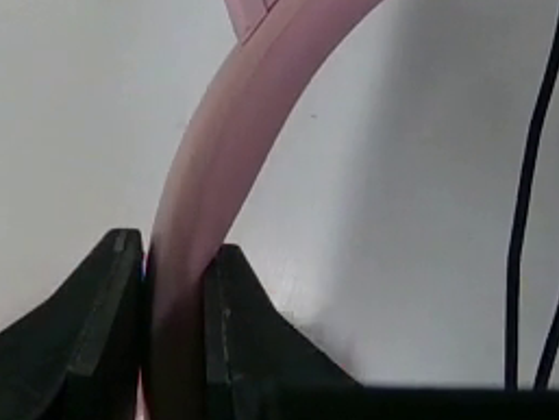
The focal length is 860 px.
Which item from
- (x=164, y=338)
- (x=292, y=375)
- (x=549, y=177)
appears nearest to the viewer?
(x=292, y=375)

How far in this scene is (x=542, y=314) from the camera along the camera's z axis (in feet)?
1.27

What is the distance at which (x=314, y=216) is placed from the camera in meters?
0.40

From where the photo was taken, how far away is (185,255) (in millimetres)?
130

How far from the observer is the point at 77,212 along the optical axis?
408 mm

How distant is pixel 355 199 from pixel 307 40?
0.27 metres

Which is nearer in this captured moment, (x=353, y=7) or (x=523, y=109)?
(x=353, y=7)

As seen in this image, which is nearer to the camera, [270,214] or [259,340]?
[259,340]

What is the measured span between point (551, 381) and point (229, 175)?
295mm

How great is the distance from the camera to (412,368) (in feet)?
1.28

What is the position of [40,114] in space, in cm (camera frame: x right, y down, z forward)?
(-11.8, -4.7, 41.1)

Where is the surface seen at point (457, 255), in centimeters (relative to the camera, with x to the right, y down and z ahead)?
(7.9, 2.0, 39.0)

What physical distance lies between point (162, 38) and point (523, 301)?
205 millimetres

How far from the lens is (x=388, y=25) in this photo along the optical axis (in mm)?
396

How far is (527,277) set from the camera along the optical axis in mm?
387

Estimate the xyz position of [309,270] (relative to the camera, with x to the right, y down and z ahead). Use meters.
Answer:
(0.013, 0.027, 0.396)

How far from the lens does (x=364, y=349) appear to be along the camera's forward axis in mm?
393

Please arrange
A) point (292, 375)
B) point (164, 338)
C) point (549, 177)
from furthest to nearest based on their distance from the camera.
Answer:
1. point (549, 177)
2. point (164, 338)
3. point (292, 375)

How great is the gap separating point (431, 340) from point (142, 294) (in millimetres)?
277

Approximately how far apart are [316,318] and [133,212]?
0.10 m

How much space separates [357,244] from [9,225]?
0.552 feet

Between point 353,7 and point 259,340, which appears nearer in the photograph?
point 259,340

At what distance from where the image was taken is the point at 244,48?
13.1cm
